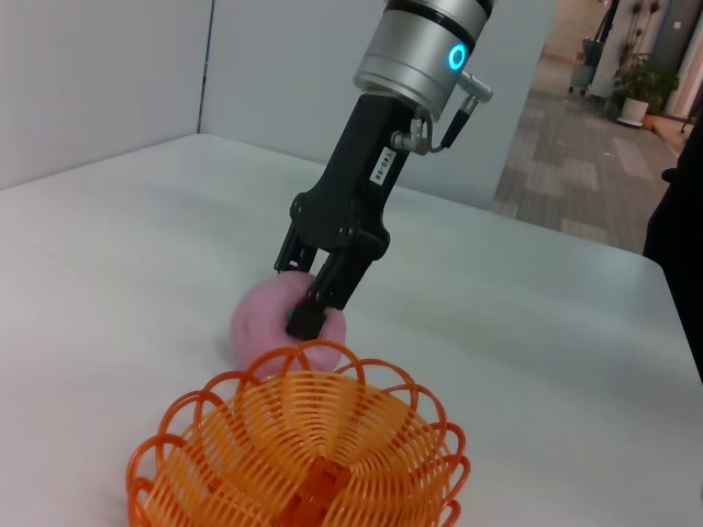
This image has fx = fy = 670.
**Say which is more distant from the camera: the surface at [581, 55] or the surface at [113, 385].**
surface at [581, 55]

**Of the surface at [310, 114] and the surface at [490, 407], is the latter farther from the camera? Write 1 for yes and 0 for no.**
0

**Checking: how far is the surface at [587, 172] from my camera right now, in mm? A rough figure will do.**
3120

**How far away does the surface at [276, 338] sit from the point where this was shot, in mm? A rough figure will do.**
354

